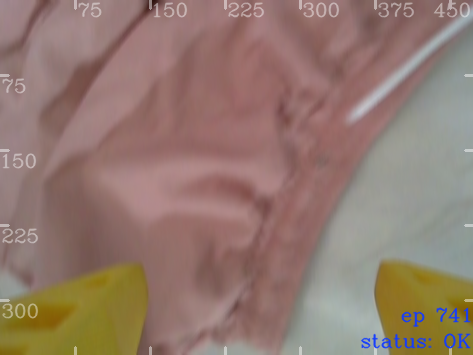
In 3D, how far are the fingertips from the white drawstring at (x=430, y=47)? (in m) Around 0.162m to the white drawstring at (x=430, y=47).
